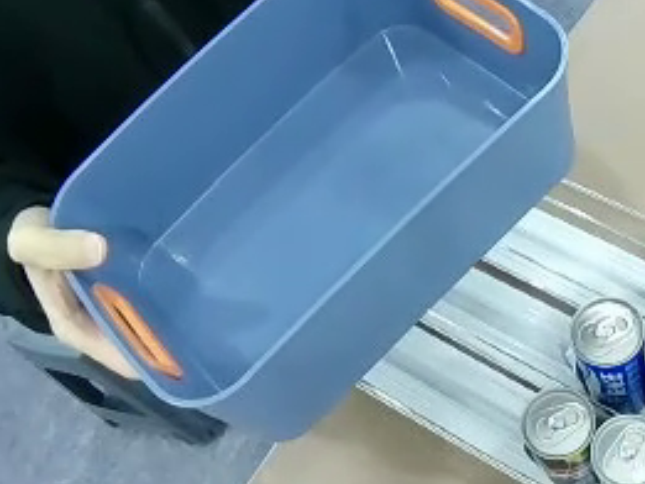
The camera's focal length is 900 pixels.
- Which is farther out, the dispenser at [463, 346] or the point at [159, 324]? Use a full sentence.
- Of the pair the dispenser at [463, 346] and the point at [159, 324], the one farther out is the dispenser at [463, 346].
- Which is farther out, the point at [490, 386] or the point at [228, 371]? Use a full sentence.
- Of the pair the point at [490, 386] and the point at [228, 371], the one farther out is the point at [490, 386].
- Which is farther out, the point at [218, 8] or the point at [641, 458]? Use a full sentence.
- Of the pair the point at [218, 8] and the point at [641, 458], the one farther out is the point at [218, 8].
